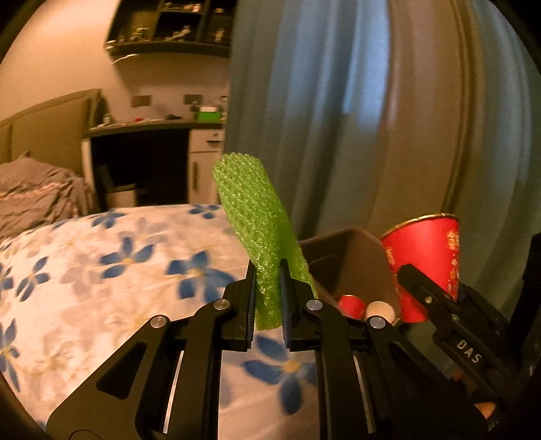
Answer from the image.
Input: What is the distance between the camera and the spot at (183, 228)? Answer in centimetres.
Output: about 36 centimetres
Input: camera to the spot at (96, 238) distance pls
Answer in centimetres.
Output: about 28 centimetres
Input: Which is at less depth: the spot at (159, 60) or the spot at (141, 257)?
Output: the spot at (141, 257)
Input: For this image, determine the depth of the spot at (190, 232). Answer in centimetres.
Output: about 35 centimetres
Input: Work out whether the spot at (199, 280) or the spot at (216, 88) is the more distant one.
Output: the spot at (216, 88)
